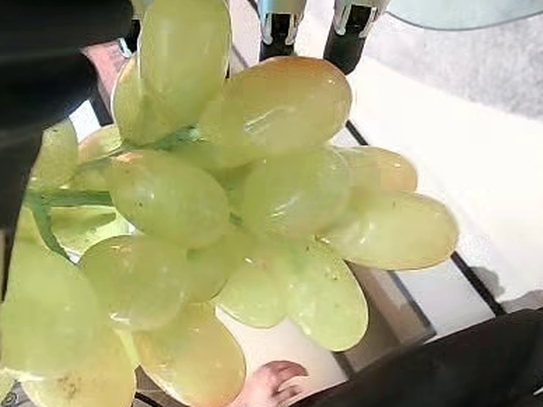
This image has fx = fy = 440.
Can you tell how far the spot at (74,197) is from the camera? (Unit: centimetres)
The spot at (74,197) sits about 10.2 cm away.
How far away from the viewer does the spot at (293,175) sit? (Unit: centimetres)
It's 10.6 cm away.
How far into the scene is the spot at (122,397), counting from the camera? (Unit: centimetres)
It's about 11.5 cm away.
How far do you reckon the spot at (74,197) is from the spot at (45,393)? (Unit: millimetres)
approx 45 mm
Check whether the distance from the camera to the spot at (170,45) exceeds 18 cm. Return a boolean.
False
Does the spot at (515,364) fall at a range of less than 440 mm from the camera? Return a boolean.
False
